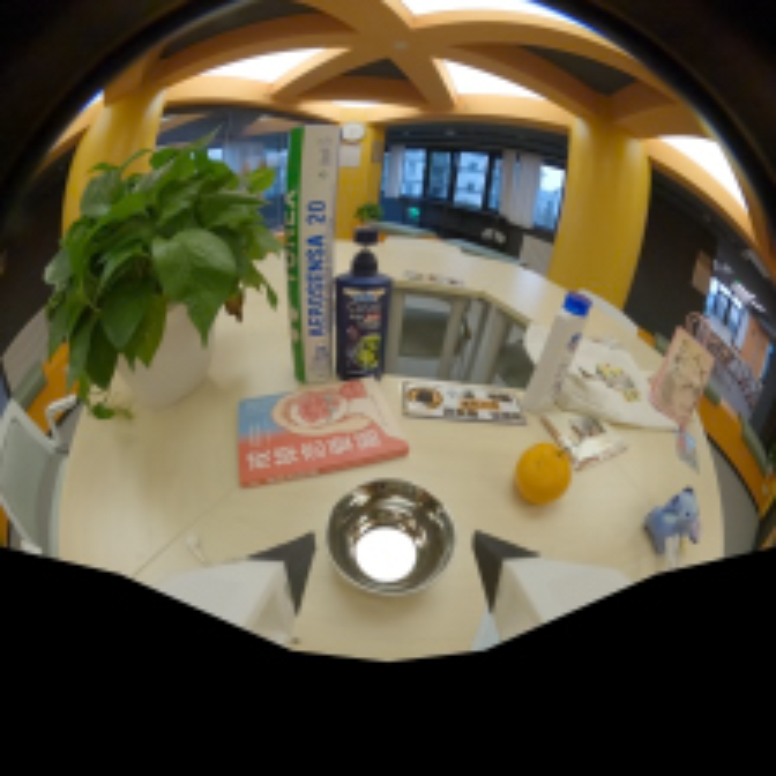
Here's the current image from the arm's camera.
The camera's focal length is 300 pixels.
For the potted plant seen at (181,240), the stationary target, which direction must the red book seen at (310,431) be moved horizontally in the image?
left
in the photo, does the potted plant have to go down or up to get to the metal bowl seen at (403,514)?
down
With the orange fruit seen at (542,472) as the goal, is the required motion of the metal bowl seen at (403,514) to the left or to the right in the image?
right
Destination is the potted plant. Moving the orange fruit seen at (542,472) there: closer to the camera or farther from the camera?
closer
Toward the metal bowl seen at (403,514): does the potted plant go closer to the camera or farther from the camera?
farther
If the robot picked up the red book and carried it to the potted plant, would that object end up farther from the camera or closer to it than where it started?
closer
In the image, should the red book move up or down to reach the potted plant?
up
